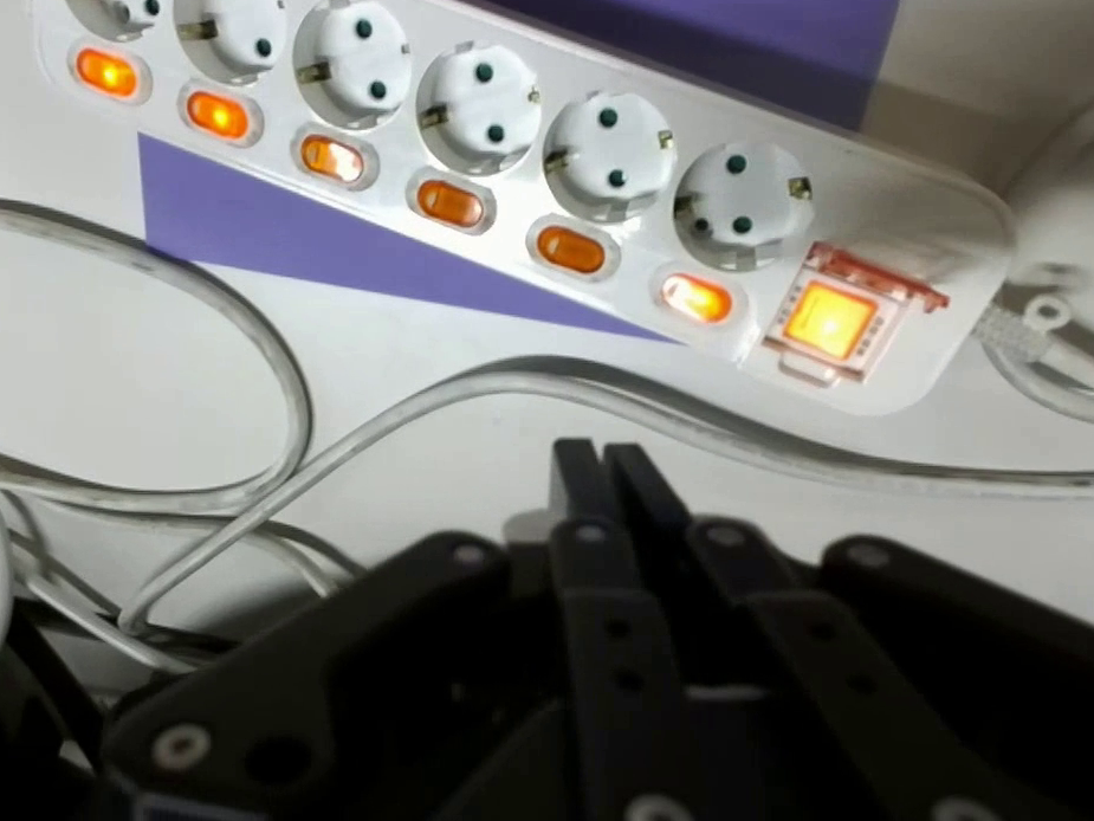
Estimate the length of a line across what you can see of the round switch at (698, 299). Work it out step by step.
True size ≈ 2.3 cm
Edge pixels: (664, 282), (729, 314)
Size in pixels = √((729 - 664)² + (314 - 282)²) = 72 px
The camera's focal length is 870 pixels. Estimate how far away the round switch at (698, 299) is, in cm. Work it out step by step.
Distance from the camera = focal length × true size / size in pixels = 870 × 2.3 / 72 = 27.8 cm
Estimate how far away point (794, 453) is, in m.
0.32
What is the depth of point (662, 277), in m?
0.27
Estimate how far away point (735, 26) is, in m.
0.27
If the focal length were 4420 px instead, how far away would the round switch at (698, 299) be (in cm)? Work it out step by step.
Distance from the camera = focal length × true size / size in pixels = 4420 × 2.3 / 72 = 141.2 cm
